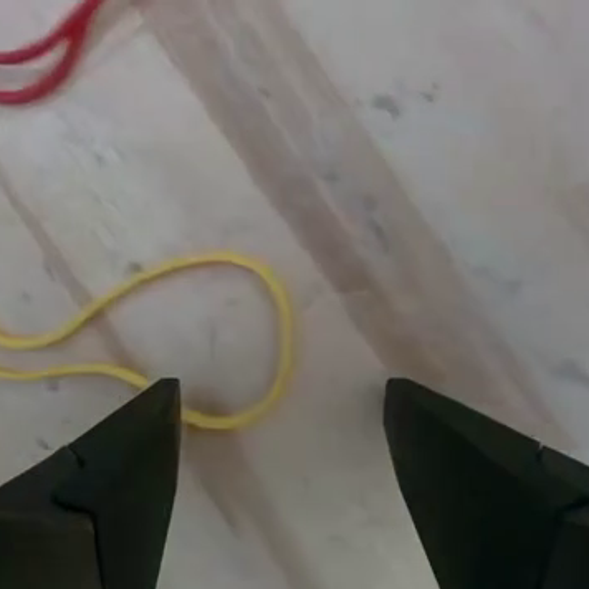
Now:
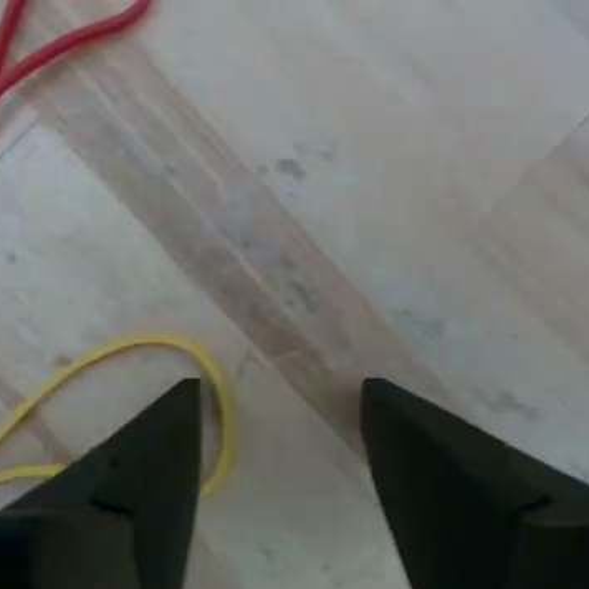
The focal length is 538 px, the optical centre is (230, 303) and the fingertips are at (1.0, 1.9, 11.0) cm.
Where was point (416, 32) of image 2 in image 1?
out of view
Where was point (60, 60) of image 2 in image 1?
out of view
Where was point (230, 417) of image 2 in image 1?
[290, 345]
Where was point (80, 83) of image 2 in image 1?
out of view
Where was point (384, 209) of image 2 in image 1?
[476, 160]
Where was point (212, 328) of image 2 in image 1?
[285, 255]
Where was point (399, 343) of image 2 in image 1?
[469, 296]
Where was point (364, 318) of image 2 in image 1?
[438, 267]
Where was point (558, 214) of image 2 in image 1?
out of view
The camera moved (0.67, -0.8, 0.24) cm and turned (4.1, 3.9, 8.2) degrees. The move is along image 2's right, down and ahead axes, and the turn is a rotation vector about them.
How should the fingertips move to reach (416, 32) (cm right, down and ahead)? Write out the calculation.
Same point in image 1: out of view, so can't triangulate
Estimated depth ≈ 10.9 cm
Right of the camera = (x − centre x) × depth ÷ focal length = (416 − 230) × 10.9 ÷ 538 = 3.8 cm
Down from the camera = (y − centre y) × depth ÷ focal length = (32 − 303) × 10.9 ÷ 538 = -5.5 cm
Offset = (right, down, depth) − fingertips = (3.8, -5.5, 10.9) − (1.0, 1.9, 11.0) = (2.8, -7.4, -0.1) cm
If I closed now, would that point be between the fingertips? no
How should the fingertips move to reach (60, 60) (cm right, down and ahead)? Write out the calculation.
Same point in image 1: out of view, so can't triangulate
Estimated depth ≈ 11.4 cm
Right of the camera = (x − centre x) × depth ÷ focal length = (60 − 230) × 11.4 ÷ 538 = -3.6 cm
Down from the camera = (y − centre y) × depth ÷ focal length = (60 − 303) × 11.4 ÷ 538 = -5.1 cm
Offset = (right, down, depth) − fingertips = (-3.6, -5.1, 11.4) − (1.0, 1.9, 11.0) = (-4.6, -7.0, 0.4) cm
If I closed now, would that point be between the fingertips? no
